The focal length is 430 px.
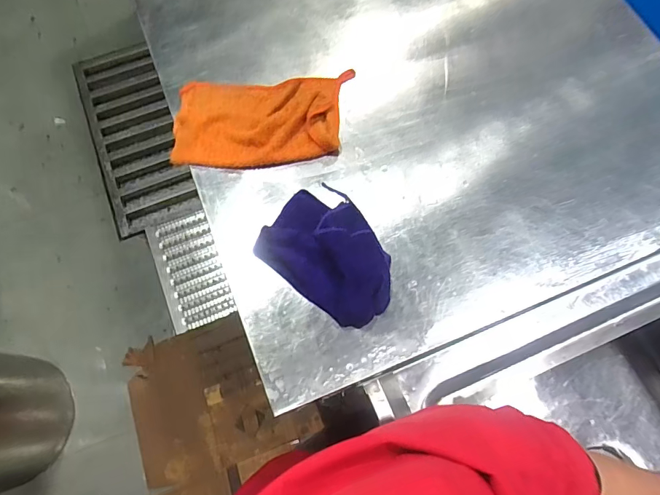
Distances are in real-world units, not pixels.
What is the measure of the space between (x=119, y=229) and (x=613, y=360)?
4.617 feet

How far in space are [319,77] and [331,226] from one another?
0.27 m

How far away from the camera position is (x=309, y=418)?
1220 millimetres

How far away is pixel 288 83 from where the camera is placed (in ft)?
2.24

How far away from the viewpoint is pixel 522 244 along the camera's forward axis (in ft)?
1.97

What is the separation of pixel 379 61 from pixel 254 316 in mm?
459

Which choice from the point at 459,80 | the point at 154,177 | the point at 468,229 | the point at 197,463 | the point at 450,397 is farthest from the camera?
the point at 154,177

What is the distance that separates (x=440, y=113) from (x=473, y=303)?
304 millimetres

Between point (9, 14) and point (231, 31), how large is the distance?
162.0 centimetres

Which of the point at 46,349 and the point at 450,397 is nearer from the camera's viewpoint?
the point at 450,397

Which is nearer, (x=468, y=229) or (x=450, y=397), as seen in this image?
(x=450, y=397)

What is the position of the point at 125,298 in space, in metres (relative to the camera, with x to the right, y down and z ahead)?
(-0.654, 0.162, 1.368)

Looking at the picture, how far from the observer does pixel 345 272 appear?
0.55 metres

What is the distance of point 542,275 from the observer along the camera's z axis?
58.2 centimetres

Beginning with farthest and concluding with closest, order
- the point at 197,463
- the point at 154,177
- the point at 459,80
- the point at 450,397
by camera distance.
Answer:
the point at 154,177 > the point at 197,463 > the point at 459,80 > the point at 450,397

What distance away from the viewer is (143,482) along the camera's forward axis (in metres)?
1.22

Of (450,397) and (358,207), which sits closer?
(450,397)

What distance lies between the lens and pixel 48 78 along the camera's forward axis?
1.63 m

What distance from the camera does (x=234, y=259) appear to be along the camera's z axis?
1.922 feet

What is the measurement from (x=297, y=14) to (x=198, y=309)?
36.42 inches

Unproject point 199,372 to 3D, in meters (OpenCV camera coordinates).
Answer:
(-0.394, 0.379, 1.294)

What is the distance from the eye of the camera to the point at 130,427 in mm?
1268

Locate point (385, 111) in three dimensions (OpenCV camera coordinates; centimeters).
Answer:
(8.5, -21.2, 66.3)
